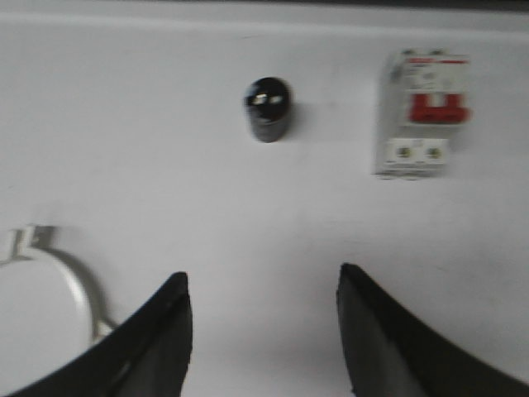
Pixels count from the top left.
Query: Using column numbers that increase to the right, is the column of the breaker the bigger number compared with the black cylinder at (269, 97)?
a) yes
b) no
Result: a
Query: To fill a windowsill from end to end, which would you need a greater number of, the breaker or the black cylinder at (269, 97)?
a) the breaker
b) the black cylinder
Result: b
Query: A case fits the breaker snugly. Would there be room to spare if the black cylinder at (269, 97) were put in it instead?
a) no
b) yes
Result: b
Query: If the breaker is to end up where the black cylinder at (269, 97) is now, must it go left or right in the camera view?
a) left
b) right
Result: a
